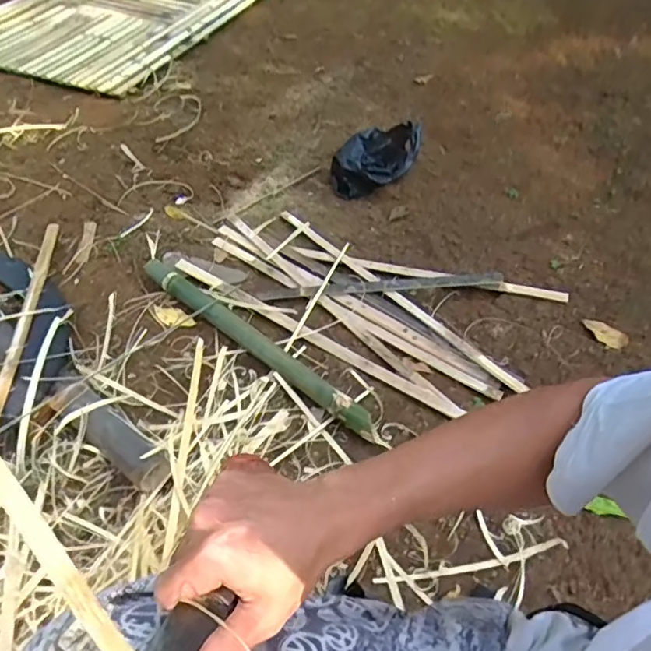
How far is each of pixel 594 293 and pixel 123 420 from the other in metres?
0.921

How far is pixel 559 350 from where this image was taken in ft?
3.361

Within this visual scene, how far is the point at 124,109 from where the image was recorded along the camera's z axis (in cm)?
166.5

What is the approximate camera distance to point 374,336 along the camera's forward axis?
3.475ft

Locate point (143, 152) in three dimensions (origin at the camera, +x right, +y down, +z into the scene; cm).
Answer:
(-50.6, -48.2, 152.5)

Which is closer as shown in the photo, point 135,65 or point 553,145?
point 553,145

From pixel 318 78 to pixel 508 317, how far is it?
1201 mm

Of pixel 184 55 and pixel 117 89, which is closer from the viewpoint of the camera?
pixel 117 89

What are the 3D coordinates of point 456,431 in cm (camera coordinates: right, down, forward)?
(9.6, 7.7, 40.0)

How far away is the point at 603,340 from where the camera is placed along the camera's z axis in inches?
41.29

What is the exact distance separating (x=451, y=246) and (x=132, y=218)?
0.751m

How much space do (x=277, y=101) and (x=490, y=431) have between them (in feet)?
5.146

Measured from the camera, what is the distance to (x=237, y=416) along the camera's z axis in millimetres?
941

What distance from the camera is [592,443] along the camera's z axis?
1.153 ft

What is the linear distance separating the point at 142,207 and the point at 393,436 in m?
0.847

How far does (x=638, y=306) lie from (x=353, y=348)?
0.580 m

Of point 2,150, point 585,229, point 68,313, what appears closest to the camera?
point 68,313

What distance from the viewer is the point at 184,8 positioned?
2171 mm

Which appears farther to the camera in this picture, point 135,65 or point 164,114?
point 135,65

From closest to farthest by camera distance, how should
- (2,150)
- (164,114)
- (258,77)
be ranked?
1. (2,150)
2. (164,114)
3. (258,77)

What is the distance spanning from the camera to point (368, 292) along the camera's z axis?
3.653 feet

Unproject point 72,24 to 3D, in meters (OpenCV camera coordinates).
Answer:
(-0.960, -1.144, 2.083)

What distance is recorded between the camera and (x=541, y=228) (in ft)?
4.331
